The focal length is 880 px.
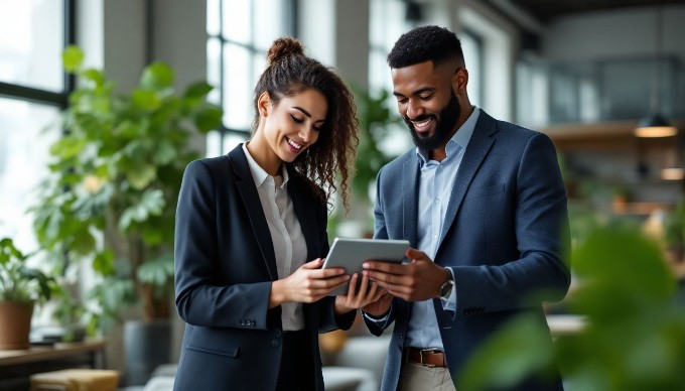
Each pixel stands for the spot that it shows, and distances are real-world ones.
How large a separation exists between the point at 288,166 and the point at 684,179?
13.2 m

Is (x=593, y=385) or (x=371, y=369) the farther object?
(x=371, y=369)

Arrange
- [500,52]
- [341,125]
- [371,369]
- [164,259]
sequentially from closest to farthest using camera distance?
[341,125]
[164,259]
[371,369]
[500,52]

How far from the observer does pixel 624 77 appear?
13594mm

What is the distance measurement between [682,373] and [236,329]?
160cm

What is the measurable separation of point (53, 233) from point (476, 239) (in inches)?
140

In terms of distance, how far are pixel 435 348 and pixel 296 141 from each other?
22.8 inches

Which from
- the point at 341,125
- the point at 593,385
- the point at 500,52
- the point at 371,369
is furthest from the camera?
the point at 500,52

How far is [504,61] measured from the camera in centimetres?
1429

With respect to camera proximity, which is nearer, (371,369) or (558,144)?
(371,369)

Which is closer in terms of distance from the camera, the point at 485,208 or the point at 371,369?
the point at 485,208

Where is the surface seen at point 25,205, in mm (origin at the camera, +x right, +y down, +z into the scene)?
(-1989, 60, 5516)

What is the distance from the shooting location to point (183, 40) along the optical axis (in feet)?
21.1

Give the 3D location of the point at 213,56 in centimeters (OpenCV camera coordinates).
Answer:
(-109, -116, 737)

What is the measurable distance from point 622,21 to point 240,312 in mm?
14083

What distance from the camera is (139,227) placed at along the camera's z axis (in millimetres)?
5266

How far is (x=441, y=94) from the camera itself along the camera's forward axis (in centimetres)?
217

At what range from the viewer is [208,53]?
22.4ft

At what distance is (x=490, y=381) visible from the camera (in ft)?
1.36

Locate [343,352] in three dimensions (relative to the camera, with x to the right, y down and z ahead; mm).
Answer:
(4, 1150, 6449)

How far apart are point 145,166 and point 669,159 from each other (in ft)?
35.9

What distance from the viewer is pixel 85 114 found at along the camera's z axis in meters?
5.21

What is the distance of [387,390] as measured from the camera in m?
2.12
